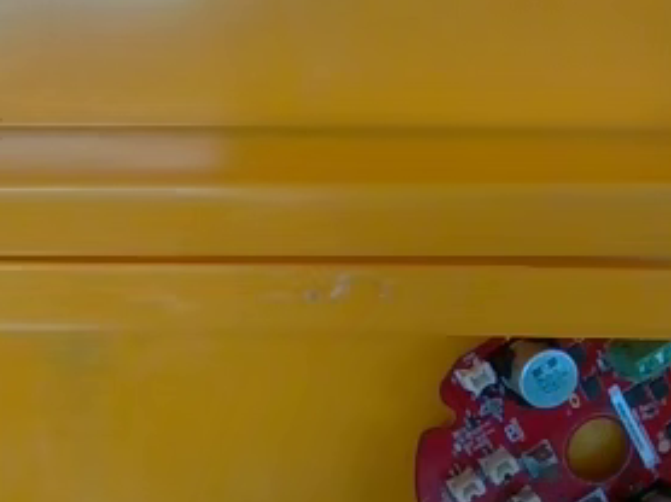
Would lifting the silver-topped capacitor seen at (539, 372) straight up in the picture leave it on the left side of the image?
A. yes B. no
B
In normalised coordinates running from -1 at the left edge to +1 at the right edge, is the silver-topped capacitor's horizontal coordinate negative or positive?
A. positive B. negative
A
